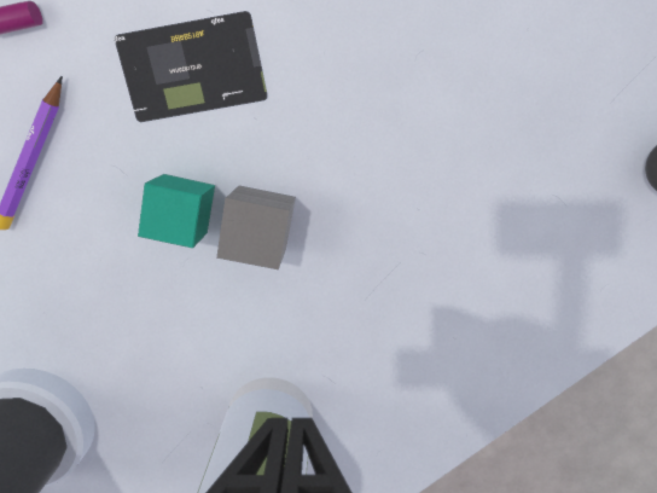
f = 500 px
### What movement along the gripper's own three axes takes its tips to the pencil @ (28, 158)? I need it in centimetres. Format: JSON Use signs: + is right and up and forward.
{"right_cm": -18.3, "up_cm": 2.5, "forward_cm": 22.4}

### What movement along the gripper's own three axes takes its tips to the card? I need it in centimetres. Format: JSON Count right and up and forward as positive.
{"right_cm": -7.8, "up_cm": 8.1, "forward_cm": 23.2}

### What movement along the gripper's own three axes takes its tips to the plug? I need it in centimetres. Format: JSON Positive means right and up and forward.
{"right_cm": -18.4, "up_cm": 10.7, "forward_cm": 22.3}

